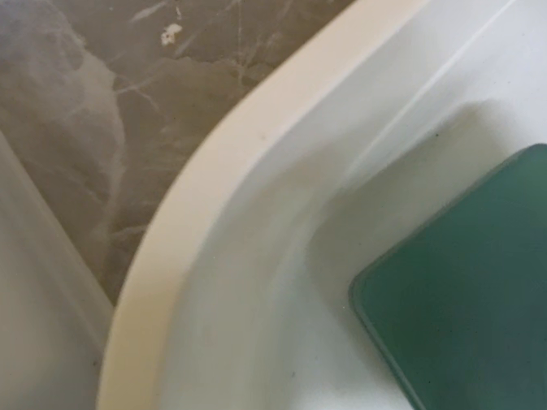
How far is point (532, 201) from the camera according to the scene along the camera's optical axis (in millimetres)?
141

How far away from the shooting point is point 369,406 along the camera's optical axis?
15.7cm

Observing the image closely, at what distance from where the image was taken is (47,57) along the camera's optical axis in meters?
0.173

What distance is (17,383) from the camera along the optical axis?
13.7 centimetres

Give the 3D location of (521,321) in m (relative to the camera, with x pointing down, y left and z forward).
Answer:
(0.028, -0.066, 0.139)

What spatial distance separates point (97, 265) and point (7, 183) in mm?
32

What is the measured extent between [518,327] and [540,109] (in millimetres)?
71

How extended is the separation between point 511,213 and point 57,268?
0.117m

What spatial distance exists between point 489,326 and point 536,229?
0.028 meters

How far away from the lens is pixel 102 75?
0.564ft

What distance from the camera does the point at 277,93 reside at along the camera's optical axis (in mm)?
87

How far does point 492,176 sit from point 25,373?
0.123 metres

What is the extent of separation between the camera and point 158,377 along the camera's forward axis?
3.29 inches

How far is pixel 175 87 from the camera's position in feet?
0.562

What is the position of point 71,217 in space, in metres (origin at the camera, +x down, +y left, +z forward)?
(0.002, 0.056, 0.168)

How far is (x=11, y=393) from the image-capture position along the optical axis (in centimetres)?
13.7

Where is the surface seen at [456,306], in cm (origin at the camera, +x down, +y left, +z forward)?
(2.4, -4.9, 13.9)

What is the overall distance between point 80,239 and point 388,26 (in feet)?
0.372
